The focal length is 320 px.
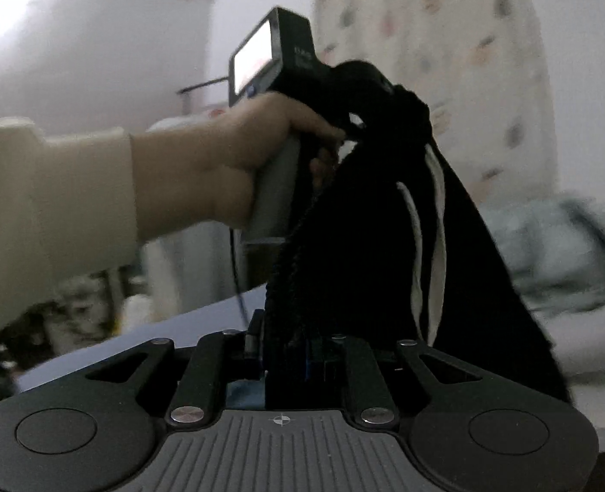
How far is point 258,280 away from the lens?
4.717 ft

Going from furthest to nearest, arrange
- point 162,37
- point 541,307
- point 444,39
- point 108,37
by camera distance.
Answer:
point 162,37 → point 108,37 → point 444,39 → point 541,307

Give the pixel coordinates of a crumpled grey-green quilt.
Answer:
[566, 247]

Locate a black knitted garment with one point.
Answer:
(364,235)

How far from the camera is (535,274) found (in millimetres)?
646

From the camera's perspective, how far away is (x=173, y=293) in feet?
3.83

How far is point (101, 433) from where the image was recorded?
43mm

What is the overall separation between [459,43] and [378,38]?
0.38 m

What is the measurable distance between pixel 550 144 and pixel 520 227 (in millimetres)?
525

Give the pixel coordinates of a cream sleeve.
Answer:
[29, 213]

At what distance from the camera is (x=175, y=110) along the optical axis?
183.4cm

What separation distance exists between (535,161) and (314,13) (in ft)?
4.21

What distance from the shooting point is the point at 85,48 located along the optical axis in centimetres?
126.2

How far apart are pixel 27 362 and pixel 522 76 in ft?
7.89

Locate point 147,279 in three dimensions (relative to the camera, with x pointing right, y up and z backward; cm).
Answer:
(-68.5, -15.1, -131.9)

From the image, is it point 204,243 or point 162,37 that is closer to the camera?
point 204,243

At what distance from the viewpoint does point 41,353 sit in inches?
42.16

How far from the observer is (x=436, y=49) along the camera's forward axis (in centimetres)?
107.5

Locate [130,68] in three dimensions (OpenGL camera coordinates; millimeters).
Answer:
(-1014, 1062, -1523)

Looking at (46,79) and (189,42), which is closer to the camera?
(46,79)
